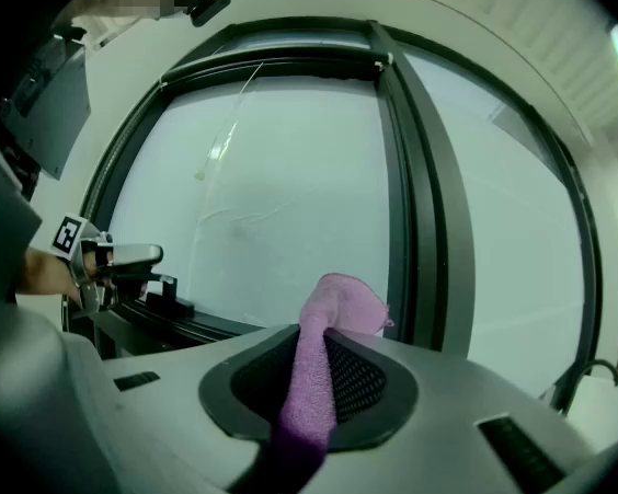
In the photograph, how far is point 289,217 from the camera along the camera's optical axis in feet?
0.995

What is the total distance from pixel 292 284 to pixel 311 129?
13.46 inches

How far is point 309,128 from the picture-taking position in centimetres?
33.8

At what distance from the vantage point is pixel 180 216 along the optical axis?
1.099ft

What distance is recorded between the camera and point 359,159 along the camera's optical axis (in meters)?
0.308

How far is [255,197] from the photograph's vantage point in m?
0.320

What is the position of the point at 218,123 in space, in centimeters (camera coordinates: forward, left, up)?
(38.1, 26.5, 35.4)

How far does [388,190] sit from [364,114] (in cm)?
22.3

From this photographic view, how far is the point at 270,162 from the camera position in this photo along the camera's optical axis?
0.331 metres

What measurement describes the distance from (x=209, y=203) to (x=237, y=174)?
0.285 feet

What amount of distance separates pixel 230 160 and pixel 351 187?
28.4 cm

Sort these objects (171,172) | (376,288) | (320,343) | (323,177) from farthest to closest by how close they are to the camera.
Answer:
1. (171,172)
2. (323,177)
3. (376,288)
4. (320,343)

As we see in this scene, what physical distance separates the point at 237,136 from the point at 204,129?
0.466 feet

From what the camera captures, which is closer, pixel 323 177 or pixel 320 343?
pixel 320 343

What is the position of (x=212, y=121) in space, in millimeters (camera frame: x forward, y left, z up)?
(387, 295, 374)

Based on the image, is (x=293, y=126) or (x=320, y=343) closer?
(x=320, y=343)

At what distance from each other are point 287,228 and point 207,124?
0.434m

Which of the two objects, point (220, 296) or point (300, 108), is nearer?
point (220, 296)

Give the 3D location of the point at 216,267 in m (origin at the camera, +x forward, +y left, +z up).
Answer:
(0.302, 0.181, -0.041)

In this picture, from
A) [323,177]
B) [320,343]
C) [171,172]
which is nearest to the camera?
[320,343]

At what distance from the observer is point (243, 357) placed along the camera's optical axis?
0.208 feet

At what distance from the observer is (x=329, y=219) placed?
0.293 m

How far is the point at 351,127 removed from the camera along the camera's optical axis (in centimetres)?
32.6
